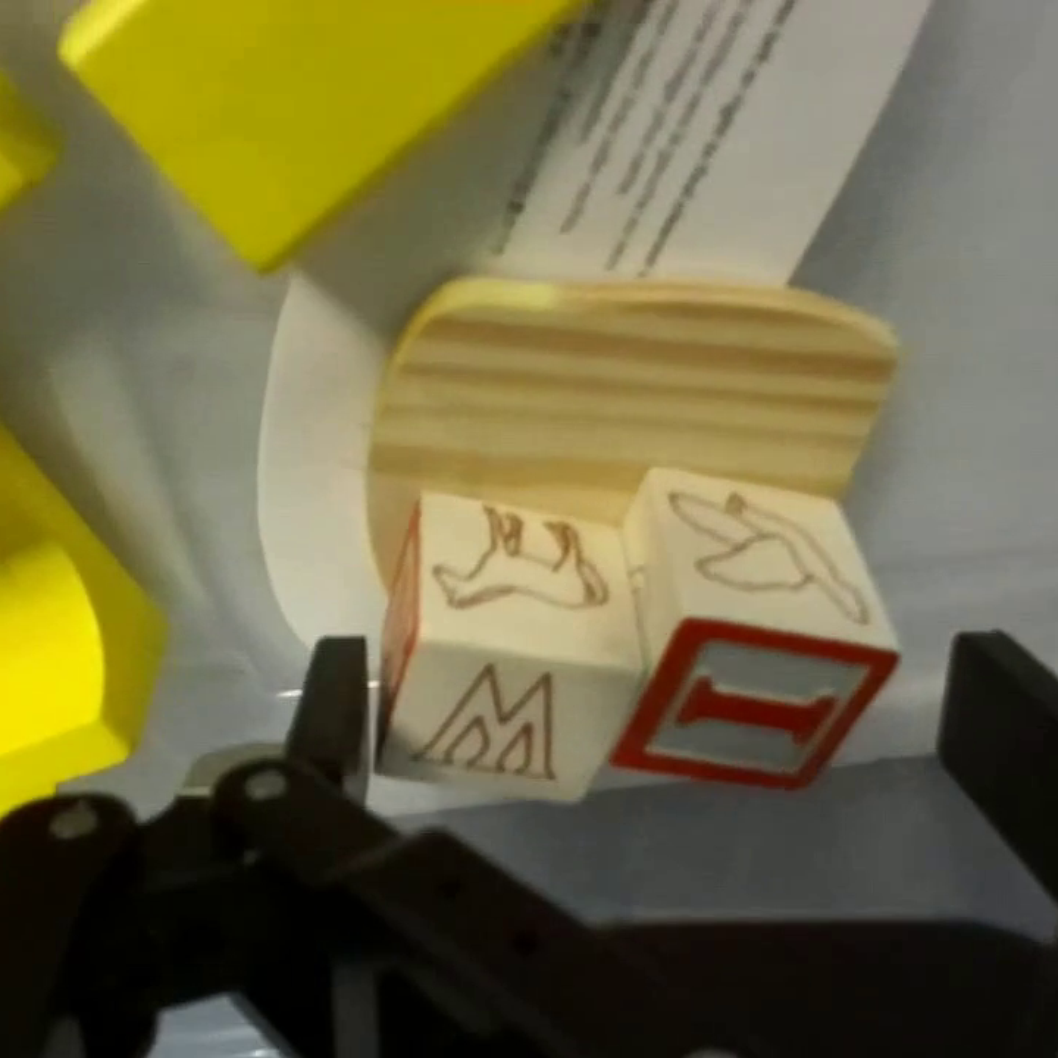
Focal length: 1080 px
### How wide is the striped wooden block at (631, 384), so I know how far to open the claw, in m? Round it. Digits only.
0.03

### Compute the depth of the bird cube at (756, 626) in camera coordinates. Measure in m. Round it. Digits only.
0.13

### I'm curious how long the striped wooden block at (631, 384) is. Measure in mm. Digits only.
68

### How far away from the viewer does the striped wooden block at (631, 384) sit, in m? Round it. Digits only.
0.14

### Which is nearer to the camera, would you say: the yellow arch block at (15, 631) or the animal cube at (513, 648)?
animal cube

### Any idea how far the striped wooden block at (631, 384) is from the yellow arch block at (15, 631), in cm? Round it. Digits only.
10

